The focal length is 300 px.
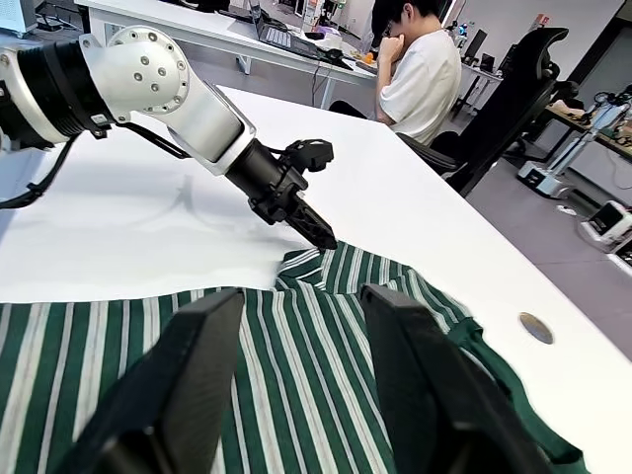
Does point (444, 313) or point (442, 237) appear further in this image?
point (442, 237)

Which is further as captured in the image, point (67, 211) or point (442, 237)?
point (442, 237)

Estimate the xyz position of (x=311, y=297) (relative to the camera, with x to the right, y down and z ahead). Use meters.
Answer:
(-0.003, 0.042, 0.315)

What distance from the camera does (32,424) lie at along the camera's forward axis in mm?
181

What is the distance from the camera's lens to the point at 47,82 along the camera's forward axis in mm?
216

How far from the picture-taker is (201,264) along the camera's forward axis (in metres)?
0.311

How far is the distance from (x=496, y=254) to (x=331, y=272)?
1.066ft

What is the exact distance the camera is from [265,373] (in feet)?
0.801

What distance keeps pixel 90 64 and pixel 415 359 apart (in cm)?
29.6

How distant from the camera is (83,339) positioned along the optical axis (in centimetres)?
22.5

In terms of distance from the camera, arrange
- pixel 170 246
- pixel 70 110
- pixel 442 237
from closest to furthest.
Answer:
pixel 70 110 → pixel 170 246 → pixel 442 237

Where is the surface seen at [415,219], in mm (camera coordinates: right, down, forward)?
(171, -65, 507)

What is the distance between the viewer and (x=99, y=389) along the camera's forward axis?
0.205 meters

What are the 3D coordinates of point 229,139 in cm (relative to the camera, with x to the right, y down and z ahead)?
(-8.0, -11.1, 28.1)

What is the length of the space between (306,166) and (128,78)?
0.568 ft

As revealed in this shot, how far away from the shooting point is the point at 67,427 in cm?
18.5

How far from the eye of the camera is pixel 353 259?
1.233 feet

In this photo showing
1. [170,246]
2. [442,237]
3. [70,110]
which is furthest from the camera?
[442,237]

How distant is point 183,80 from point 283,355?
9.58 inches

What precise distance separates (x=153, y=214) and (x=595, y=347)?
599mm

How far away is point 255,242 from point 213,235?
0.047m

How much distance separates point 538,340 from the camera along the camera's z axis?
1.262 ft
